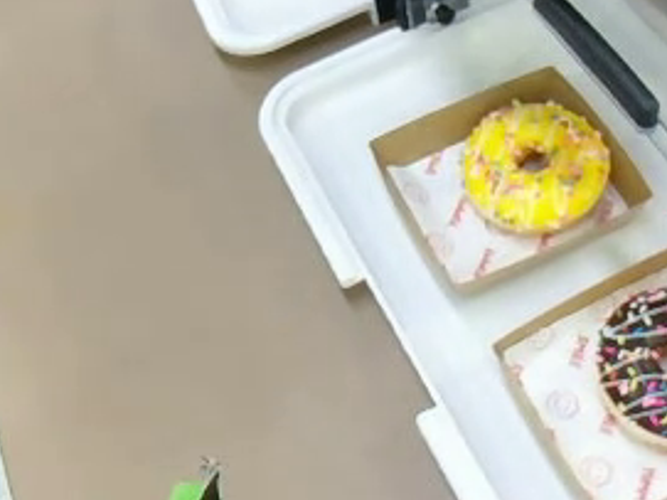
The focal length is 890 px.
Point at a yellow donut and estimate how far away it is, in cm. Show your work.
Location: (537, 166)
Edge pixels: (463, 168), (609, 168)
Size in pixels = 609 - 463 = 146 px
Physical size: about 9.4 cm
Distance from the camera = focal length * physical size / size in pixels = 890 * 9.4 / 146 = 57.3 cm
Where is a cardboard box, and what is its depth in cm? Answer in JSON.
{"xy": [471, 252], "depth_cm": 56.4}
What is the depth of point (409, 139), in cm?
59.5
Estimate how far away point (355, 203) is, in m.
0.589
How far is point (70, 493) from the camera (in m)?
0.516
